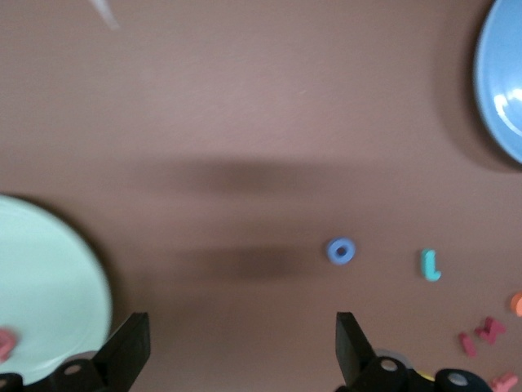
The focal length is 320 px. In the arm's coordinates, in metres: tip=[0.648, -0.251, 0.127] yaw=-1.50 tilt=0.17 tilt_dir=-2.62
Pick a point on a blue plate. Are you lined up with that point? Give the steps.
Blue plate: pixel (501, 91)
Spot straight below the gripper: (241, 231)
Gap right in the picture ≈ 0.238 m
Gap up in the picture ≈ 0.122 m
Picture right, in the arm's axes = (cos(yaw), sin(yaw)) = (cos(-1.50), sin(-1.50)) = (0.071, -0.997)
Picture up, in the arm's axes = (-sin(yaw), cos(yaw)) = (0.997, 0.071)
Move = gap right · picture right + gap up · picture up = 0.238 · (0.071, -0.997) + 0.122 · (0.997, 0.071) = (0.139, -0.229) m
New position = tip + move = (0.648, -0.251) + (0.139, -0.229) = (0.787, -0.480) m
Length of the move = √(0.139² + (-0.229)²) = 0.268 m
Lined up (within 0.02 m)? 0.268 ≥ 0.02, so no
